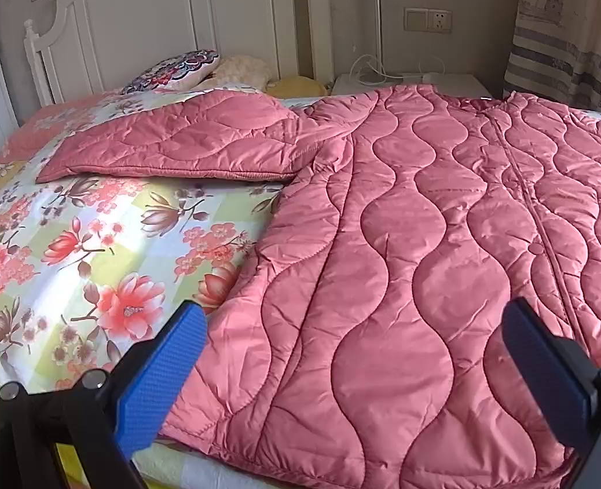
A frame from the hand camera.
Q: how far away is the large pink quilted coat at (443, 238) from the camera in this shot
No need to be exact.
A: Roughly 290 mm.
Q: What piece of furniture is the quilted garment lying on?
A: A bed
Q: Give me the depth of the surface at (270, 271). No need to be exact.
A: Roughly 287 mm from the viewpoint.
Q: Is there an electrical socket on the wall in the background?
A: Yes, there is a socket panel on the wall at the back.
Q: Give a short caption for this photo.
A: Pink quilted coat spread on a bed
Q: In this image, is the white headboard at (182, 1) over 730 mm away from the camera?
A: yes
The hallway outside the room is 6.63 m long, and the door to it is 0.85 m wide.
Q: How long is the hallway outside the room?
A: The hallway is 6.63 m long.
